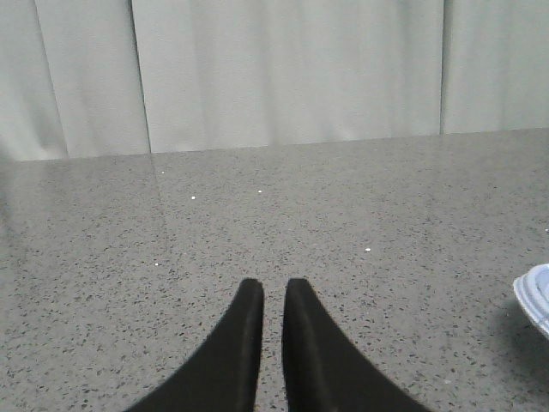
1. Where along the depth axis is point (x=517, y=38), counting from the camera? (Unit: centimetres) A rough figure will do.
62 cm.
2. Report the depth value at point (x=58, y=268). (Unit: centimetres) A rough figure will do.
33 cm.
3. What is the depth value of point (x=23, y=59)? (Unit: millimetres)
580 mm.
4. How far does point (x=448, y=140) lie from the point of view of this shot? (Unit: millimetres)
607 mm.
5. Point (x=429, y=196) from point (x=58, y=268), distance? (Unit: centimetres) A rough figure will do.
34 cm.
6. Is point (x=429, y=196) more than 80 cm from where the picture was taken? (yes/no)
No.
